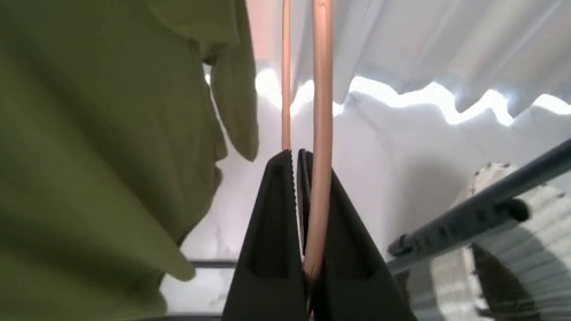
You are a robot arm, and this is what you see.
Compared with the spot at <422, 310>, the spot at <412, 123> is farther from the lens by 0.484 meters.
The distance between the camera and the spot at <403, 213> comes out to 1.149 meters.
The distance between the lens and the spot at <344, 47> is 1.078 meters.
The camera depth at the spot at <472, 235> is 0.424 meters.
